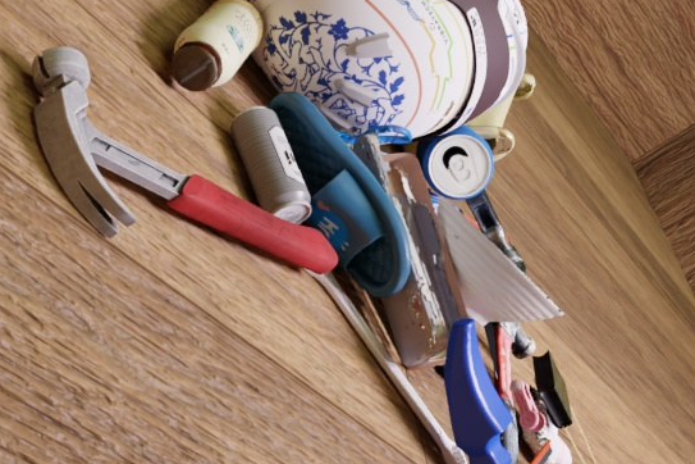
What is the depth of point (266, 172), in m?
1.008
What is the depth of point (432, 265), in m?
1.073
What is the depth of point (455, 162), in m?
1.306
